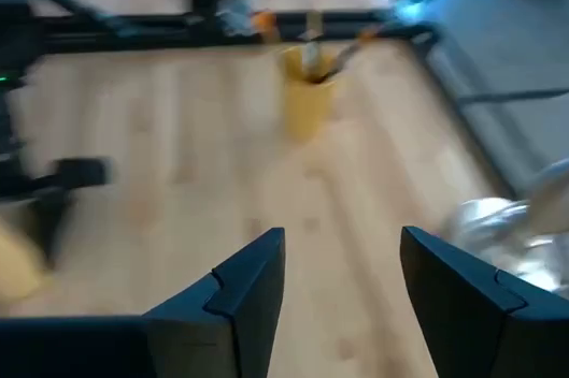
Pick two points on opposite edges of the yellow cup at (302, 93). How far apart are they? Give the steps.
True span ~ 6.2 cm
Edge pixels: (282, 94), (332, 93)
Span in the image = sqrt((332 - 282)**2 + (94 - 93)**2) = 50 px
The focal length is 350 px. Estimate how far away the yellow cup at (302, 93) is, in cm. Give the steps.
Distance from the camera = focal length * true span / span in the image = 350 * 6.2 / 50 = 43.4 cm
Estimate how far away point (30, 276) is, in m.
0.33
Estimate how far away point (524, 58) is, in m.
2.27
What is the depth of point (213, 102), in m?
0.52
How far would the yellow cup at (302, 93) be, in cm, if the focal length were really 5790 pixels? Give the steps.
Distance from the camera = focal length * true span / span in the image = 5790 * 6.2 / 50 = 718.0 cm
